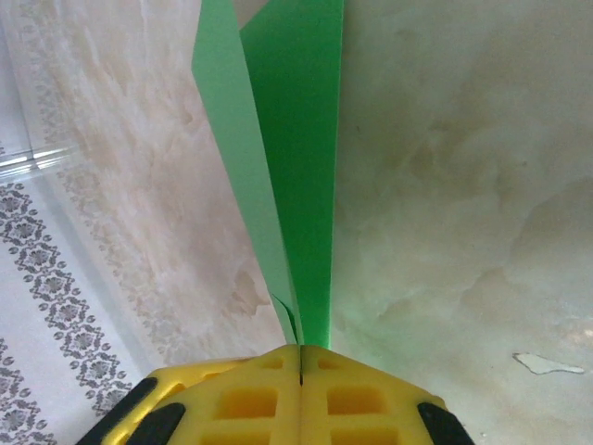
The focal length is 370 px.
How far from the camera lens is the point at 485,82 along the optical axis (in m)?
0.086

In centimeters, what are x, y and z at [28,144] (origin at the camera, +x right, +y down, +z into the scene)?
(-50.6, -15.5, 67.9)

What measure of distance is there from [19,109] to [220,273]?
0.574 m

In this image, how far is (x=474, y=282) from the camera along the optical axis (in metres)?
0.109

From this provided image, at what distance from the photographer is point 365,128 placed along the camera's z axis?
116mm

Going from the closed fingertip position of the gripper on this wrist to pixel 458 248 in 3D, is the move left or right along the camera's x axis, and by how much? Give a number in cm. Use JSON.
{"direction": "right", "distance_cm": 4.8}

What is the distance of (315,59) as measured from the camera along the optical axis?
0.358ft

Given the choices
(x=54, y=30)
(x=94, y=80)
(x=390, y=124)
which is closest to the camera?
(x=390, y=124)

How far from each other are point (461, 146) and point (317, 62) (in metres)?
0.049

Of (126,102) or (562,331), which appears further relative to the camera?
(126,102)

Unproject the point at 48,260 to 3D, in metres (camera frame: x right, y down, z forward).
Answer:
(-0.472, 0.066, 0.687)

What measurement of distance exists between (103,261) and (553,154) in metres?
0.633

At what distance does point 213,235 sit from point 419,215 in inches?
5.85

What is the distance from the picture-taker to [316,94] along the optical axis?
0.369ft

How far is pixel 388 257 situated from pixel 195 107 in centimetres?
12.4

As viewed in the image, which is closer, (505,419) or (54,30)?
(505,419)

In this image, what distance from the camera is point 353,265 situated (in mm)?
146

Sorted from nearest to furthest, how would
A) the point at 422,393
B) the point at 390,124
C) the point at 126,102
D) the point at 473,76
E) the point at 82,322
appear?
1. the point at 422,393
2. the point at 473,76
3. the point at 390,124
4. the point at 126,102
5. the point at 82,322

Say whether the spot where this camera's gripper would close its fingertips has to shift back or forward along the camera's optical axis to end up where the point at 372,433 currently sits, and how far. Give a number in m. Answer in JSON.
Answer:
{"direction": "back", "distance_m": 0.036}

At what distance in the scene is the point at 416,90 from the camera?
9.9 cm

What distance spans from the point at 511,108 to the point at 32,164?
0.856 metres

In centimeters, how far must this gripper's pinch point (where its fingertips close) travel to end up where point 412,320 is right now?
5.9

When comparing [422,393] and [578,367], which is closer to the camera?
[422,393]

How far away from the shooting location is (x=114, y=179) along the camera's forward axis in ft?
1.137

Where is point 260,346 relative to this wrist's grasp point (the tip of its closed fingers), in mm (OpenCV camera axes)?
(-25, 46, 153)

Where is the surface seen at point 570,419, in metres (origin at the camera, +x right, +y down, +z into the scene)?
(0.079, 0.055, 0.104)

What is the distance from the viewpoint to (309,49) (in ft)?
0.358
